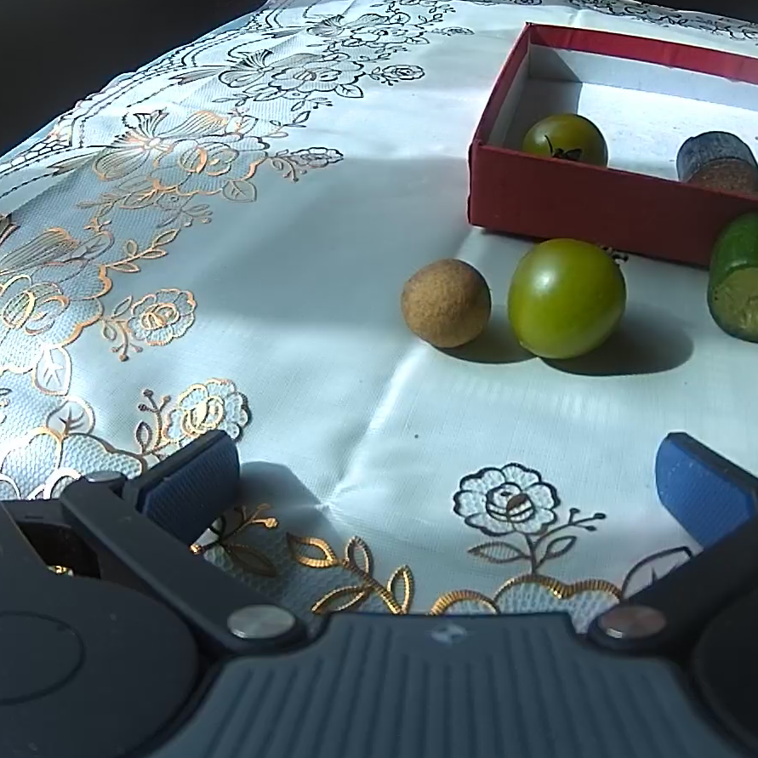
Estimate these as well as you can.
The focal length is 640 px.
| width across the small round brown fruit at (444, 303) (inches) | 1.0 |
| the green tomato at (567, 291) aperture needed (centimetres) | 3.3 |
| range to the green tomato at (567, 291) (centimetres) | 16.7 |
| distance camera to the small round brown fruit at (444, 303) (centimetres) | 17.5 |
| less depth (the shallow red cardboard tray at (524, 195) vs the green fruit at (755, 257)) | green fruit |
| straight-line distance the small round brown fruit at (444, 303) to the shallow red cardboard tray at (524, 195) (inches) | 2.5 |
